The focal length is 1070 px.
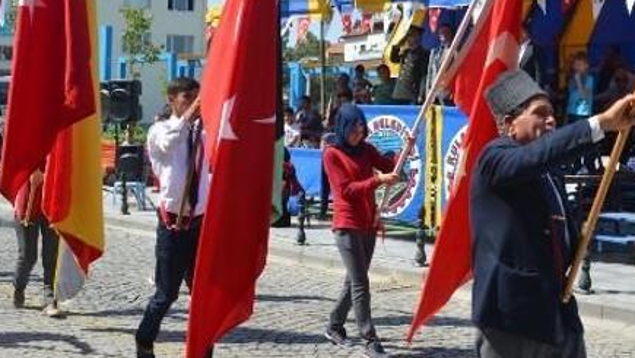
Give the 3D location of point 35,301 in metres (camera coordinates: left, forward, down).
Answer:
(2.60, 10.22, 1.13)

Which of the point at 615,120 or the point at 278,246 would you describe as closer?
the point at 615,120

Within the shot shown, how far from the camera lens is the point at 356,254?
782cm

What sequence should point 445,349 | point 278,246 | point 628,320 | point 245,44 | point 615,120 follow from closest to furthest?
point 615,120, point 245,44, point 445,349, point 628,320, point 278,246

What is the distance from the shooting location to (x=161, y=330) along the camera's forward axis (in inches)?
350

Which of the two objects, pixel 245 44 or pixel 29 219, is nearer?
pixel 245 44

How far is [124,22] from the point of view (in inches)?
2722

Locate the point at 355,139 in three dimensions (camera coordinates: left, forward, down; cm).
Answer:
(-28, 784, -29)

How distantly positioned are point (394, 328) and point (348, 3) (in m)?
8.28

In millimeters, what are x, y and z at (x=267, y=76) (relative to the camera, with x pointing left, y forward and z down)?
(278, 6027, -574)

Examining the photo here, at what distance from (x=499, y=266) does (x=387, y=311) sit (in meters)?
5.77

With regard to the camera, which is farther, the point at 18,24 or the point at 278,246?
the point at 278,246

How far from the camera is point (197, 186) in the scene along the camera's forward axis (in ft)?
24.0

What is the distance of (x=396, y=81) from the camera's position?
16.6 meters

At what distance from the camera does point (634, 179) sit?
44.2ft

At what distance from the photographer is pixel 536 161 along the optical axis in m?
4.12

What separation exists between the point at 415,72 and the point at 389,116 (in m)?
1.77

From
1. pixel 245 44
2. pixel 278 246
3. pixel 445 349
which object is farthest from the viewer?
pixel 278 246

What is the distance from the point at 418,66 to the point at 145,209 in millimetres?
5942

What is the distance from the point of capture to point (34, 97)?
6382mm

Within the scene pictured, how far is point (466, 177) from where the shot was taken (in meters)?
6.38

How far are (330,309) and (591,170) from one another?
221 inches

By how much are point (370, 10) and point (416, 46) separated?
90 cm
